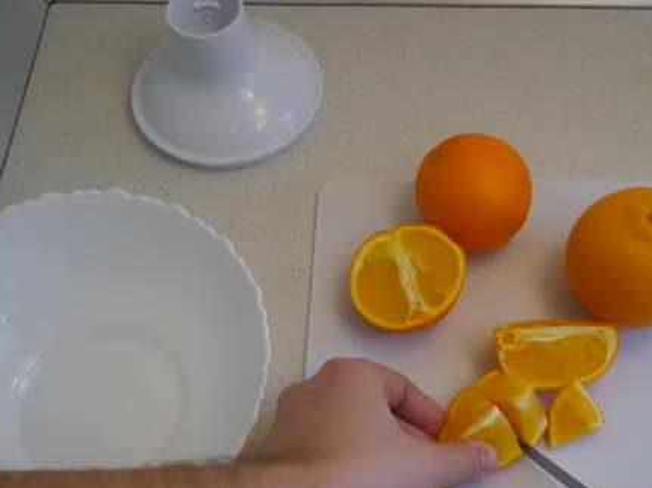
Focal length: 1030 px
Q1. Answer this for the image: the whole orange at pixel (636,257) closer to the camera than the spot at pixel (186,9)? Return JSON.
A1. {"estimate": true}

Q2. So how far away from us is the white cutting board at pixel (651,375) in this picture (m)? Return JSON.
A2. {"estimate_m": 0.644}

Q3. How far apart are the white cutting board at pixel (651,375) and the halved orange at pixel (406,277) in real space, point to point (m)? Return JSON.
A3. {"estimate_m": 0.165}

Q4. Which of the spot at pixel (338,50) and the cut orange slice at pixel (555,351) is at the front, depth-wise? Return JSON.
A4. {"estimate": "cut orange slice at pixel (555,351)"}

